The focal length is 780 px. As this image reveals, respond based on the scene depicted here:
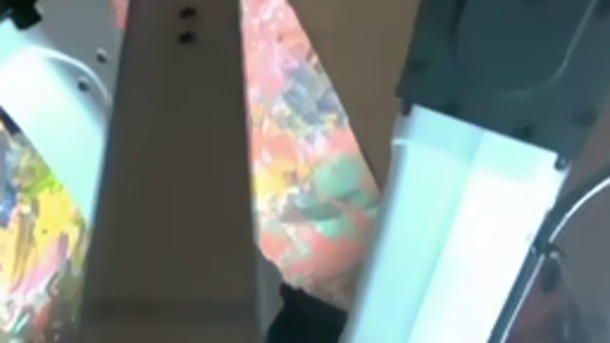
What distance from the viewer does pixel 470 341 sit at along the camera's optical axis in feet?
0.993

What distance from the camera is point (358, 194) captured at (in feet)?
9.284

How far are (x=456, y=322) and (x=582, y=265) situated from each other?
0.713 m

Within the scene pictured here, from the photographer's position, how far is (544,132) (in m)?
0.244

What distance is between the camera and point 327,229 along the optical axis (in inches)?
114.77

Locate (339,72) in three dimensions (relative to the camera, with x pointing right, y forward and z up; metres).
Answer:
(0.036, 0.900, 0.114)

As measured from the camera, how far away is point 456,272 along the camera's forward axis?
28.6cm

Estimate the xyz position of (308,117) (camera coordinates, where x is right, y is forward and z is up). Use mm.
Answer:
(3, 2709, 186)

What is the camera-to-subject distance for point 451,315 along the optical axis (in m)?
0.298

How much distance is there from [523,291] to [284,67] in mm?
2387

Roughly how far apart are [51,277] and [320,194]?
1281mm

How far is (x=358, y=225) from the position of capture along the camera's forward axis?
9.484 feet

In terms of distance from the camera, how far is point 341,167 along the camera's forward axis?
278.4 cm

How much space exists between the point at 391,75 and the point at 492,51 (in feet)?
2.172

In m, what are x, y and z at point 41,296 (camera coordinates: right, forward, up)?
(-1.170, 3.314, -0.557)

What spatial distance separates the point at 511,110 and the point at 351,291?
2.815m

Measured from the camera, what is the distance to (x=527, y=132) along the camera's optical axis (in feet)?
0.806
